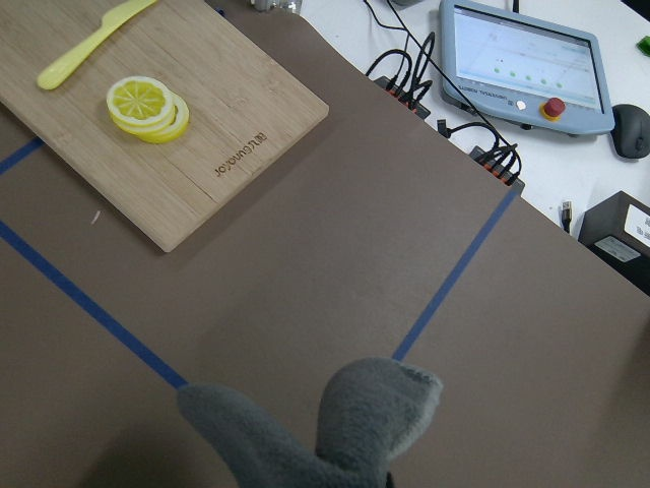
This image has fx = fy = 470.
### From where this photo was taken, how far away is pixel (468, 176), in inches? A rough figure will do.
22 in

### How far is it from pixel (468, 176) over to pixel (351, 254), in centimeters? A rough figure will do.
18 cm

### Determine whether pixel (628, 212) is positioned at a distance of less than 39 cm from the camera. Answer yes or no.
No

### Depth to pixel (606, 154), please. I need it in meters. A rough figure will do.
0.76 m

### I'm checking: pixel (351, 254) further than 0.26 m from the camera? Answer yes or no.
Yes

